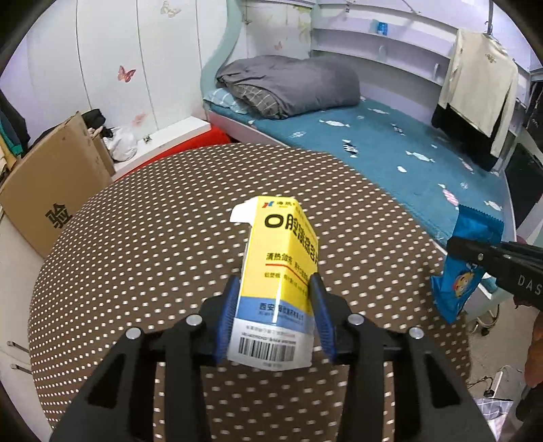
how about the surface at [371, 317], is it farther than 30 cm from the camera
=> nope
